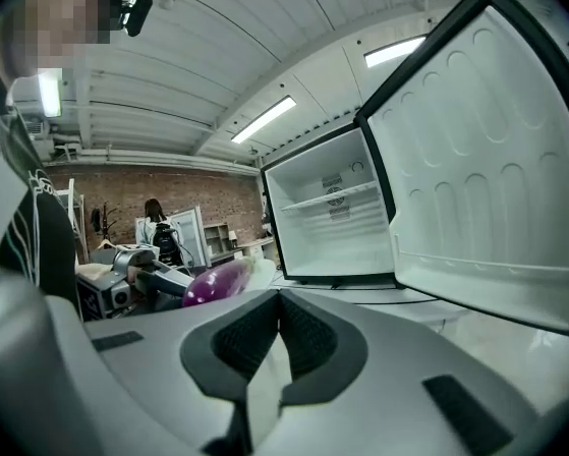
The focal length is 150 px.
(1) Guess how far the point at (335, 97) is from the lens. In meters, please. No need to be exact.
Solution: about 2.06 meters
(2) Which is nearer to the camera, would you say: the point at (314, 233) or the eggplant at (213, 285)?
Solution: the eggplant at (213, 285)
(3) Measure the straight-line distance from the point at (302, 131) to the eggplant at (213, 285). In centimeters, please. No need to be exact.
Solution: about 371 centimeters
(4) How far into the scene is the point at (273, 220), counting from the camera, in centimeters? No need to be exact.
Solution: about 58 centimeters
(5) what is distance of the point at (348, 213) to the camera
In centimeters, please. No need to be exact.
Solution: about 62 centimeters
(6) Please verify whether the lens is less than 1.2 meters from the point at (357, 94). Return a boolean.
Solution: false
